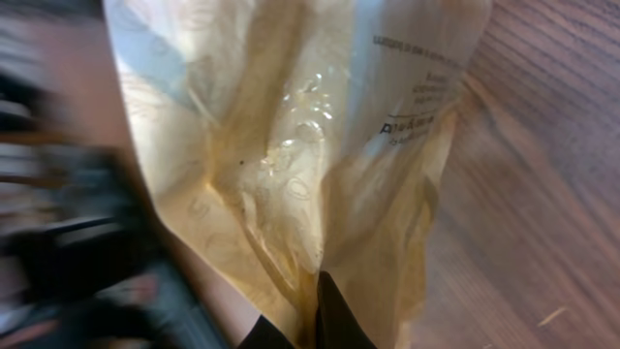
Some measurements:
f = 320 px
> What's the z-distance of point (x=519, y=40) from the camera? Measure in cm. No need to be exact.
I'd say 19 cm.
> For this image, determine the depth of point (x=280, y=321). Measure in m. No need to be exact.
Maybe 0.06 m.
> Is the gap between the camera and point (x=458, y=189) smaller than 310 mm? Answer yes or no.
yes
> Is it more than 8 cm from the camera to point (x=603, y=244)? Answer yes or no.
yes
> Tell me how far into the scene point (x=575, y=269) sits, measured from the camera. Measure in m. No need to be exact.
Approximately 0.20 m.
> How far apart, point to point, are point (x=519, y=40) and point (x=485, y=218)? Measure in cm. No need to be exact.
They're about 12 cm apart.
